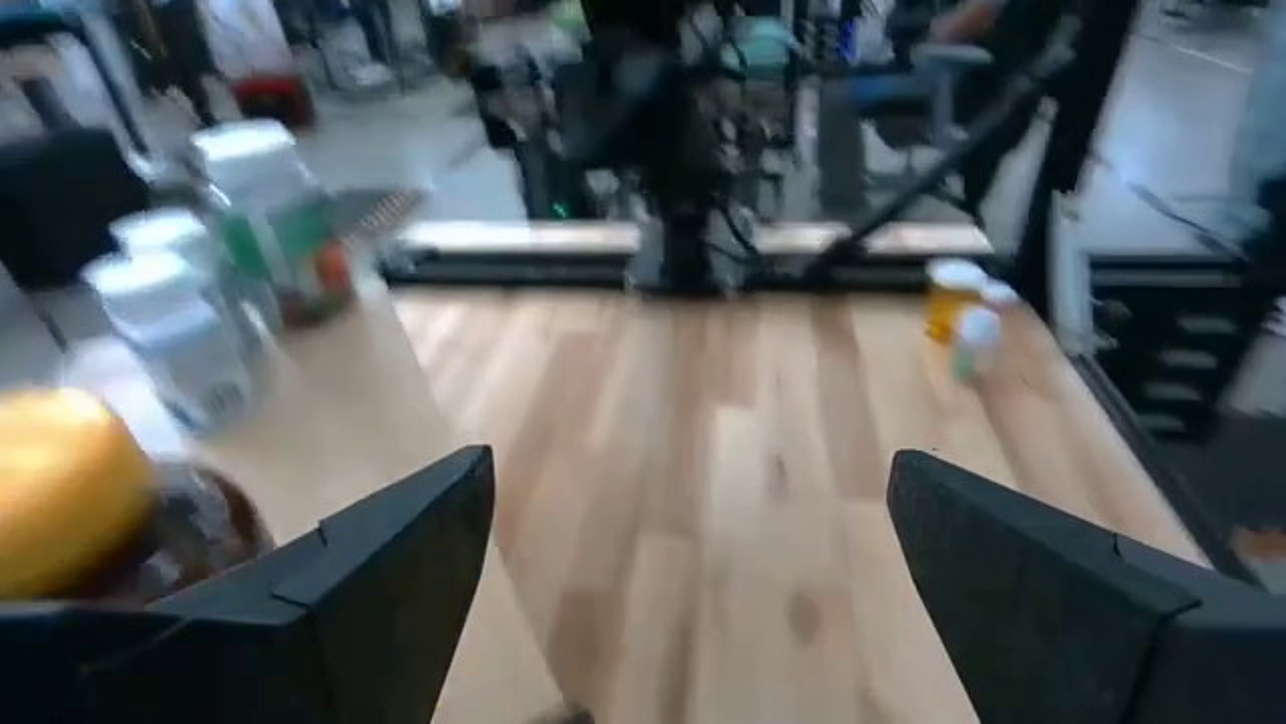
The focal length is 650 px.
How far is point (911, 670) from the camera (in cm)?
37.1
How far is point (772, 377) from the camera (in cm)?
60.2
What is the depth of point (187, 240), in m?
0.355
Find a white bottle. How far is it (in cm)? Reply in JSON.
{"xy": [171, 328], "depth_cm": 32.0}
